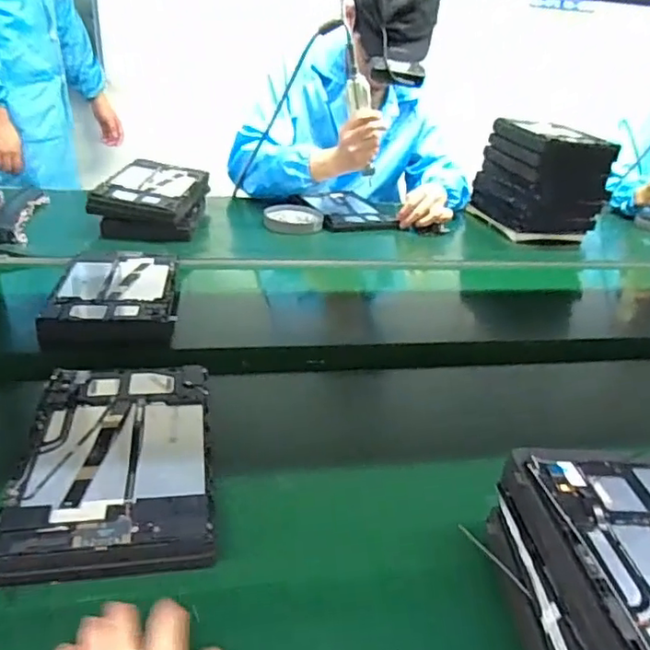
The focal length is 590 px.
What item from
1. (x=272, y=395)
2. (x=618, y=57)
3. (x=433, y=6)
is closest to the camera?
(x=272, y=395)

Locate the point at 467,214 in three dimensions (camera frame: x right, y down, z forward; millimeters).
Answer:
(320, -246, 1342)

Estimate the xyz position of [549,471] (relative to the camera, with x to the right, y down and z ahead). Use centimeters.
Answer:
(15.0, 9.9, 39.2)

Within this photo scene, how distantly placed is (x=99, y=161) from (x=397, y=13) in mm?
1176

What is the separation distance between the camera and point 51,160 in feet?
5.51

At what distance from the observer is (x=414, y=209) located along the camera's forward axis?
1.15 metres

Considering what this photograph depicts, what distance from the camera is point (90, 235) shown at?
1007 millimetres

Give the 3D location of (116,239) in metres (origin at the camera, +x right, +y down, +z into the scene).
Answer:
(-0.366, -0.147, 1.026)

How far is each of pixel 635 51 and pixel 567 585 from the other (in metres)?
1.53

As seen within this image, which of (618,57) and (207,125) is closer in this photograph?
(618,57)

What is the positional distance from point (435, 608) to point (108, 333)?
497 millimetres

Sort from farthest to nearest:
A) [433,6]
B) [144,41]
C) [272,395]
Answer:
[144,41], [433,6], [272,395]

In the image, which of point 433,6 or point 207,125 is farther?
point 207,125

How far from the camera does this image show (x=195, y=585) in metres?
0.39

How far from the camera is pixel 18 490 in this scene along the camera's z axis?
43.0cm

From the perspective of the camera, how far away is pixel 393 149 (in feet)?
4.54

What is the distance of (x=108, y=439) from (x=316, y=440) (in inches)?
19.44

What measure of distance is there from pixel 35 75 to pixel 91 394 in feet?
4.49

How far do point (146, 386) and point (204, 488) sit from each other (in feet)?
0.54

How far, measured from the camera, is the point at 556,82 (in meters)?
1.62

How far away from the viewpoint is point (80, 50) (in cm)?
180.6

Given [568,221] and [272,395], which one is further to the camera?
[568,221]

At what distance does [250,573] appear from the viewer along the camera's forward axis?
409mm
